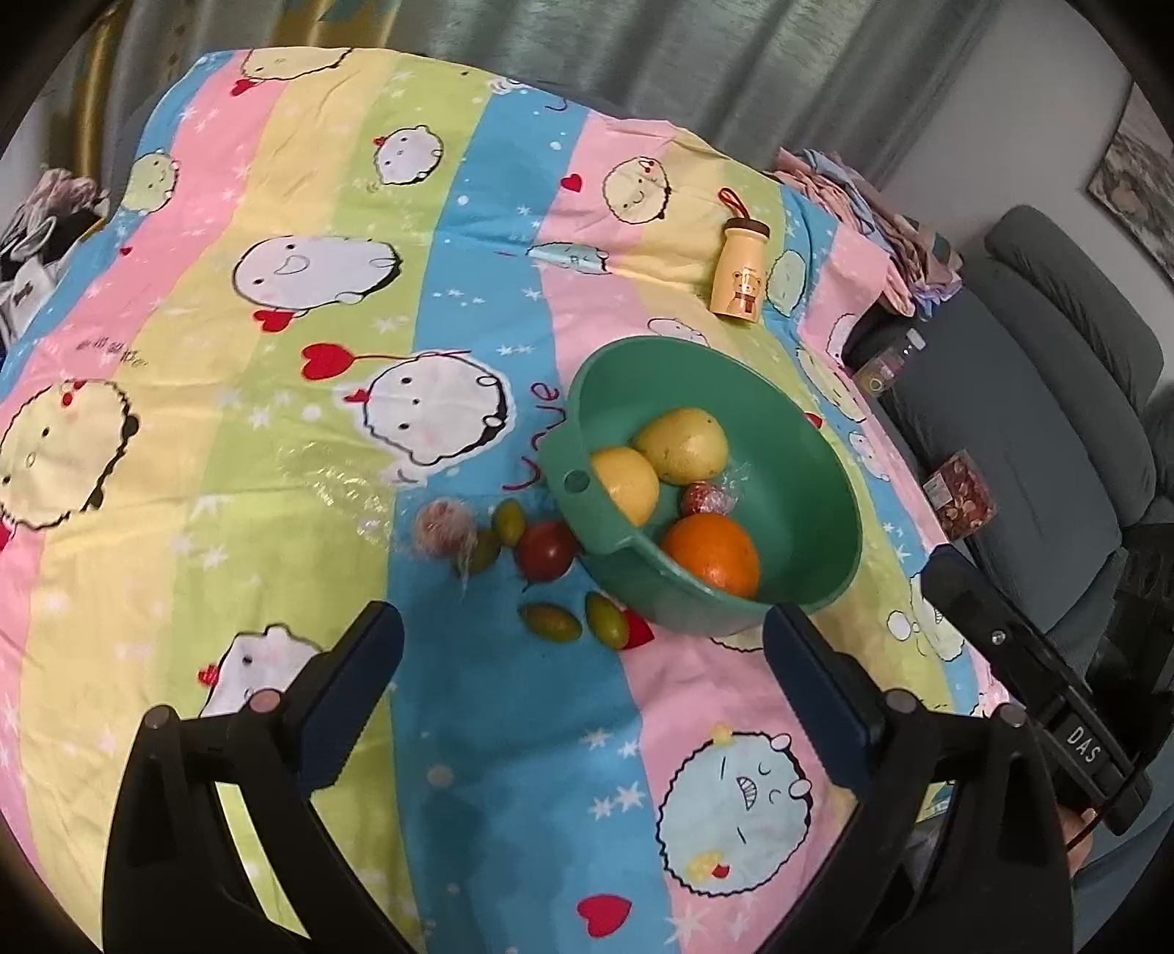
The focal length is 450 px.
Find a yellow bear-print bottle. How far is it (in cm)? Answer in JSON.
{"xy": [739, 267], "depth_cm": 50.9}
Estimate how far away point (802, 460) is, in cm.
31.7
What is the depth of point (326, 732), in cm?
6.5
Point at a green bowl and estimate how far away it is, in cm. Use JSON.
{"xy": [836, 475], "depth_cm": 29.0}
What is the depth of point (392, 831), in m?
0.133
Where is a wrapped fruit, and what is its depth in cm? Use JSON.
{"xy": [439, 525], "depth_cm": 20.9}
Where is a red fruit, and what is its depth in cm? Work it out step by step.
Pixel: (545, 551)
Opposite edges: (532, 523), (559, 577)
Apparent size = sqrt((559 - 532)^2 + (577 - 523)^2) = 60 px
Real size: about 3.2 cm
Distance from the camera = focal length * real size / apparent size = 450 * 3.2 / 60 = 24.0 cm
